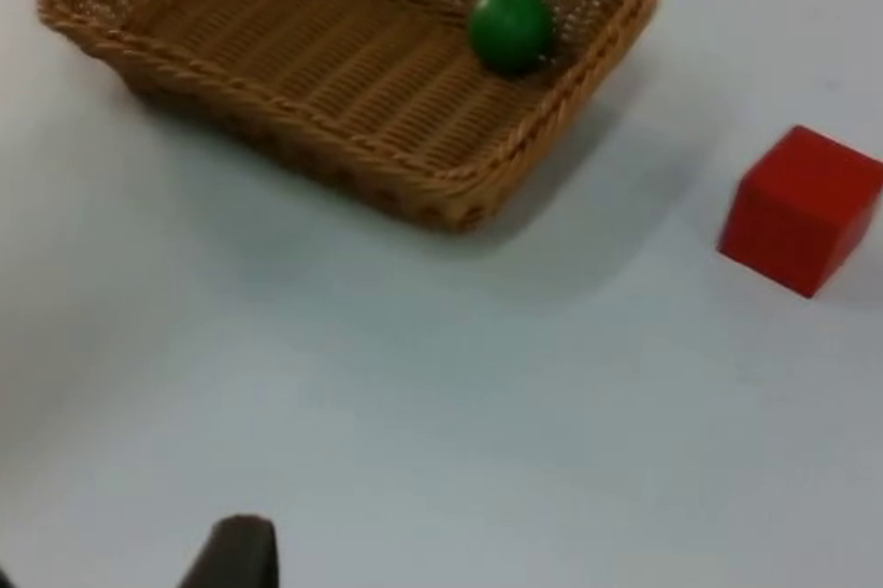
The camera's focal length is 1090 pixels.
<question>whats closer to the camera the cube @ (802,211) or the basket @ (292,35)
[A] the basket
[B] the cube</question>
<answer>B</answer>
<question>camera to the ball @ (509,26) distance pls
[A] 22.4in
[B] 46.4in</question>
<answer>A</answer>
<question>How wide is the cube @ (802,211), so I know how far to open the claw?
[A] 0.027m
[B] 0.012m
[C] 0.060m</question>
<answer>C</answer>
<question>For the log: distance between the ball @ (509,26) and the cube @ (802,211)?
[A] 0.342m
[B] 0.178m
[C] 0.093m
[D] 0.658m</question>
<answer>B</answer>
